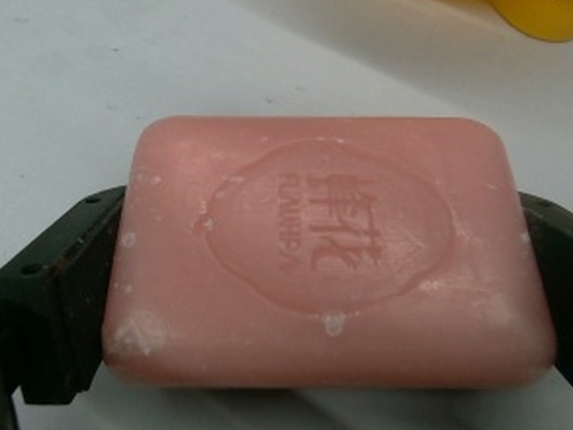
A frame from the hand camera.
Prompt: What width must the gripper clear to close on the pink soap bar?
[a] 1.9 inches
[b] 3.0 inches
[c] 4.9 inches
Response: a

Prompt: Report the longest visible dimension of the pink soap bar.
[a] 1.6 inches
[b] 2.8 inches
Response: b

